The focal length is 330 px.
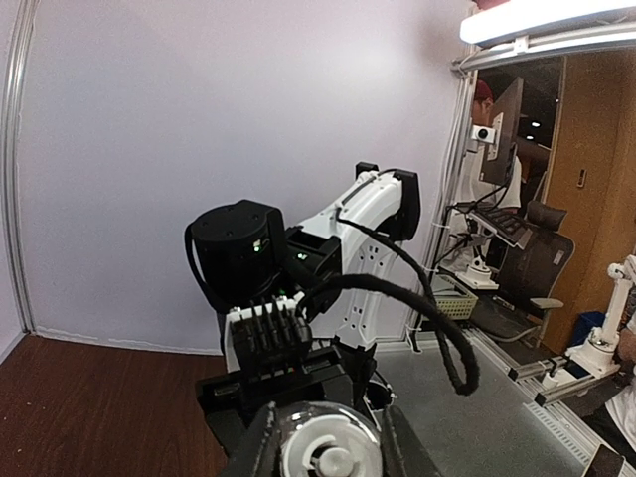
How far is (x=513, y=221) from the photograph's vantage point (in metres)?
0.79

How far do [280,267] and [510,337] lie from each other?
1717mm

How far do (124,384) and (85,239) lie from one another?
0.32 meters

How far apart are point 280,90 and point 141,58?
0.996 feet

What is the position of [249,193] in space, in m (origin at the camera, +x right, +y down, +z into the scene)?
(-0.159, -0.114, 0.673)

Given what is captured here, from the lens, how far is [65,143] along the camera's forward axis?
537 millimetres

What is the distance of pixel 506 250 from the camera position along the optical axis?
7.064ft

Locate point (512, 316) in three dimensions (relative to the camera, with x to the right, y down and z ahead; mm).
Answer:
(1152, 422, 1836)

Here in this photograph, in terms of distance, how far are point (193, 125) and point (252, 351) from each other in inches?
23.44

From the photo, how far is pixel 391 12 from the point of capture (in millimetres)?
614

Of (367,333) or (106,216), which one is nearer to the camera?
(367,333)

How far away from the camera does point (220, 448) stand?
1.493ft

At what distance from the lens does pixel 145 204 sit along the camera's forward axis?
2.046 ft

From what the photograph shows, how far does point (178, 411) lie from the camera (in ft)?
1.67

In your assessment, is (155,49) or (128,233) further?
(128,233)

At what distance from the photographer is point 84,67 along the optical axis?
50.1cm

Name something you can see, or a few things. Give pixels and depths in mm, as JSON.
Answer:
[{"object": "cap", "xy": [328, 456], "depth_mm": 75}]

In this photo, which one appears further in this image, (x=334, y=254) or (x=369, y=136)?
(x=369, y=136)
